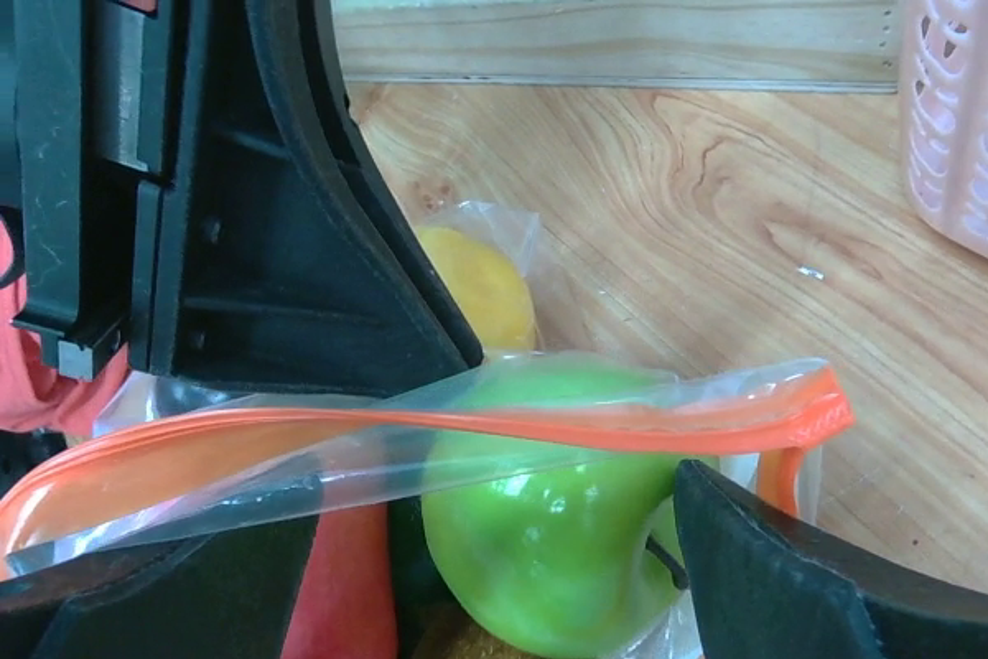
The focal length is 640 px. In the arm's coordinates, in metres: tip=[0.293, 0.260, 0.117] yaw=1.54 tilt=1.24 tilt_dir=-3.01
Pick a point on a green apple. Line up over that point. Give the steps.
Green apple: at (539, 552)
Spot straight below the gripper: (494, 475)
Error right in the image ≈ 0.008 m
Error up in the image ≈ -0.017 m
Image right, in the arm's axes = (cos(yaw), sin(yaw)) = (cos(1.54), sin(1.54)) = (0.031, 1.000)
Image up, in the arm's axes = (-sin(yaw), cos(yaw)) = (-1.000, 0.031)
Move = error right × image right + error up × image up = 0.008 × (0.031, 1.000) + (-0.017) × (-1.000, 0.031) = (0.017, 0.007) m
Goal = tip + move = (0.293, 0.260) + (0.017, 0.007) = (0.310, 0.267) m
Distance to move = √(0.017² + 0.007²) = 0.018 m
Already lined up (within 0.02 m)? 0.018 < 0.02, so yes
